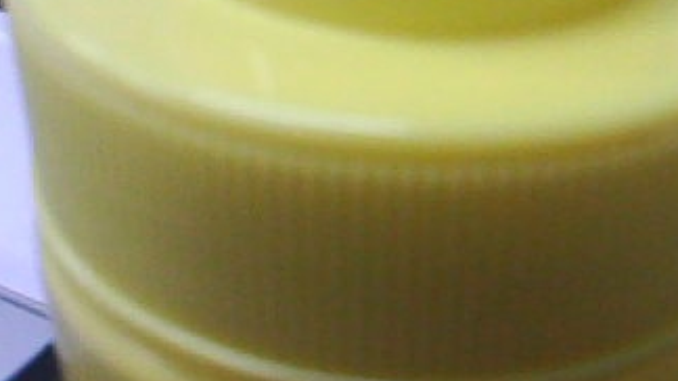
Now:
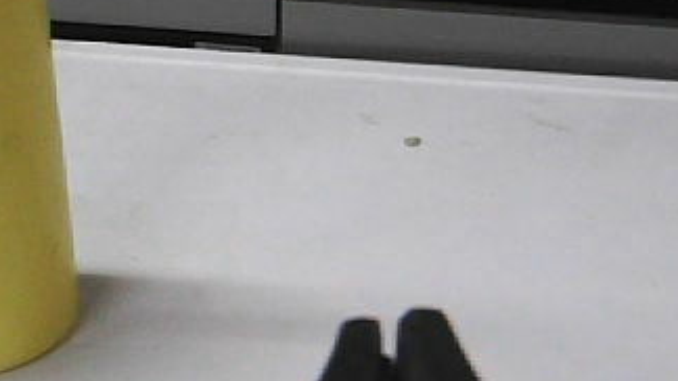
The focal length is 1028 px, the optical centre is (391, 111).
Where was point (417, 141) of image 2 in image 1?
out of view
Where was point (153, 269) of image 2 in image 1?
out of view
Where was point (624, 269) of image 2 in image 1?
out of view
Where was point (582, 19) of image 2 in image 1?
out of view
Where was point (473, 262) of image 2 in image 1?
out of view
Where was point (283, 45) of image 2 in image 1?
out of view
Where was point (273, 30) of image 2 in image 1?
out of view
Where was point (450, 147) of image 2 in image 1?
out of view
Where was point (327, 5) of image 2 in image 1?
out of view
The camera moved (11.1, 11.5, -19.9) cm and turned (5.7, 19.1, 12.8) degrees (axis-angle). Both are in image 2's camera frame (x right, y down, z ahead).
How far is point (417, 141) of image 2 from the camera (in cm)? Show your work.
Same point in image 1: out of view, so can't triangulate
Depth ≈ 51.6 cm
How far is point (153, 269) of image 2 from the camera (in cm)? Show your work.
Same point in image 1: out of view, so can't triangulate
Depth ≈ 41.5 cm
